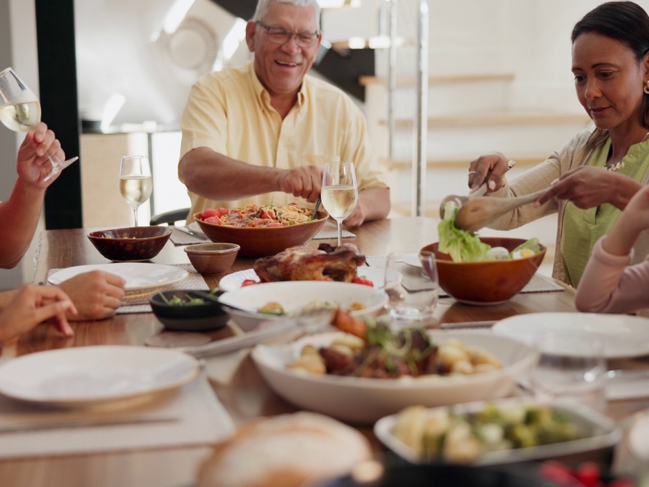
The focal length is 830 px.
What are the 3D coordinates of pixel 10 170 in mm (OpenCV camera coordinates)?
(-1732, -405, 4549)

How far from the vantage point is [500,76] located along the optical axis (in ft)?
17.3

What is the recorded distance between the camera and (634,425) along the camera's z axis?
91 centimetres

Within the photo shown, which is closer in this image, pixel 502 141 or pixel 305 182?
pixel 305 182

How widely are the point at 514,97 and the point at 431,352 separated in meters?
4.56

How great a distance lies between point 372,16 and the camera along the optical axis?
606cm

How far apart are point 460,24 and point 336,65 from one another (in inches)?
36.3

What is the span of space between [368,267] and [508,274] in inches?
16.0

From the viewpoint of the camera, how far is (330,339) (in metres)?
1.17

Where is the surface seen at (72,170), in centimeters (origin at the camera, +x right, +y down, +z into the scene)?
(-116, -33, 380)

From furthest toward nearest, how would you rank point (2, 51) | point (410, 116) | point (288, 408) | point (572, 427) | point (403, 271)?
point (410, 116) → point (2, 51) → point (403, 271) → point (288, 408) → point (572, 427)

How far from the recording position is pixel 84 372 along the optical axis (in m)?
1.15

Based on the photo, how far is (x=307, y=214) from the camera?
2357 millimetres

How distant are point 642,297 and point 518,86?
13.1 ft

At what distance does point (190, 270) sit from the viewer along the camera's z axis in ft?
6.60

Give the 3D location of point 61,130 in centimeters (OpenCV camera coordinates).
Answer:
(-121, -52, 378)

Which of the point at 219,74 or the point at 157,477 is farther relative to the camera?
the point at 219,74

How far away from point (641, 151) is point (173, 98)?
15.0 ft

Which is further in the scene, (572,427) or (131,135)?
(131,135)

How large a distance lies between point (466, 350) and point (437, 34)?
467cm

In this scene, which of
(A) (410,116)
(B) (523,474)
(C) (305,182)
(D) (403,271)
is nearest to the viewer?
(B) (523,474)

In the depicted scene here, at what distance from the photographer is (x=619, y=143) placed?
2290mm

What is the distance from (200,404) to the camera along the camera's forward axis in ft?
3.46
